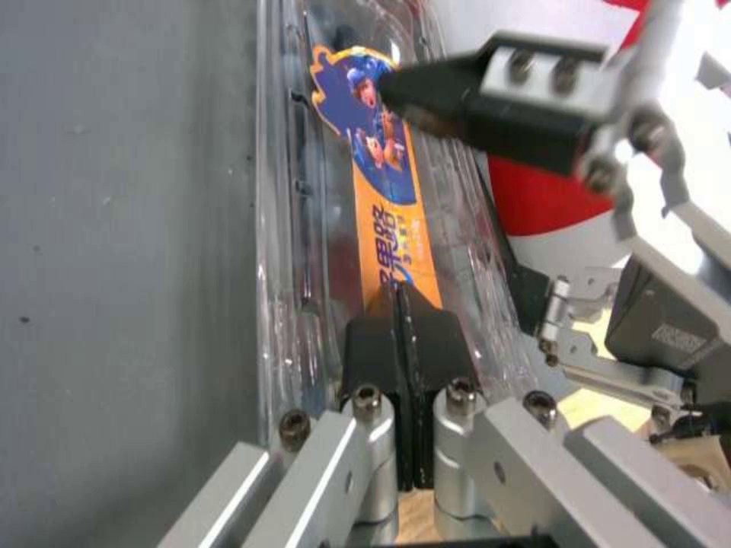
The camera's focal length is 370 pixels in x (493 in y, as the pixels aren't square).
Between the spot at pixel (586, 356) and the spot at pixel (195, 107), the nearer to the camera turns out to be the spot at pixel (195, 107).
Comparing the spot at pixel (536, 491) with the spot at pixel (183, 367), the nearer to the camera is the spot at pixel (536, 491).
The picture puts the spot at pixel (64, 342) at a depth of 9 centimetres.
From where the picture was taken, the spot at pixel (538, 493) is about 7 centimetres away.
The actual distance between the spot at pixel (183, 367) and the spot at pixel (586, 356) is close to 20 centimetres.
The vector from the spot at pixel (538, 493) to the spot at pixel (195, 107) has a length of 14 centimetres.
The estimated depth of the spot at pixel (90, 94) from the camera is 11 centimetres.
